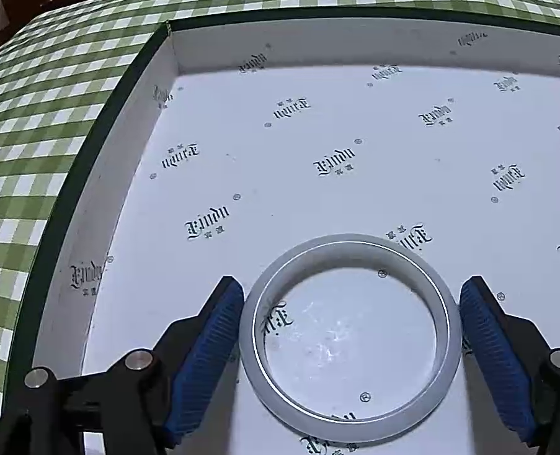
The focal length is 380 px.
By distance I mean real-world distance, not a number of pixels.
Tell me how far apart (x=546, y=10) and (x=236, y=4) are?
26.0 cm

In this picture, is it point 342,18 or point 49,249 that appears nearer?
point 49,249

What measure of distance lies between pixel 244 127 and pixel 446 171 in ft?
0.32

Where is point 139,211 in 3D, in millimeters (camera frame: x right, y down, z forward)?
(-62, -5, 159)

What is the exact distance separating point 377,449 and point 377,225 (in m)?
0.08

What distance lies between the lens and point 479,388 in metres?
0.10

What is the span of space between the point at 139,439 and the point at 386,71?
0.662 feet

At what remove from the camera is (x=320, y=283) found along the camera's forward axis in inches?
5.14

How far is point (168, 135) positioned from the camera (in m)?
0.18

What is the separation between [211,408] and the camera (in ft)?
0.37

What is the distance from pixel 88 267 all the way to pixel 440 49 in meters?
0.21

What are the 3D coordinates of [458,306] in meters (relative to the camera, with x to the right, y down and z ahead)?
(0.059, 0.028, 0.117)

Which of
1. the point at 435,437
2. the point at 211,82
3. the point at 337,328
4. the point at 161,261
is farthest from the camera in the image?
the point at 211,82

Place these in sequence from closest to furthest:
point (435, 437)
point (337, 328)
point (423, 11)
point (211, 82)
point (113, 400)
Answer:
point (113, 400)
point (435, 437)
point (337, 328)
point (423, 11)
point (211, 82)

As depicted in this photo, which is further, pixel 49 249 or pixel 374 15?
pixel 374 15

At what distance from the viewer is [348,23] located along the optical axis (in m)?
0.18

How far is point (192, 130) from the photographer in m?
0.18

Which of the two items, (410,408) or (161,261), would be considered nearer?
(410,408)

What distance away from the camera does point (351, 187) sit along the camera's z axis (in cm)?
15.3

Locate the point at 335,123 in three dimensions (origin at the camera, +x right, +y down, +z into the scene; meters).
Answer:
(0.026, -0.049, 0.174)

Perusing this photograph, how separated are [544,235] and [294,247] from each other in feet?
0.33

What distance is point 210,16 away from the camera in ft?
0.62

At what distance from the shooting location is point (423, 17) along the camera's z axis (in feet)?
0.57
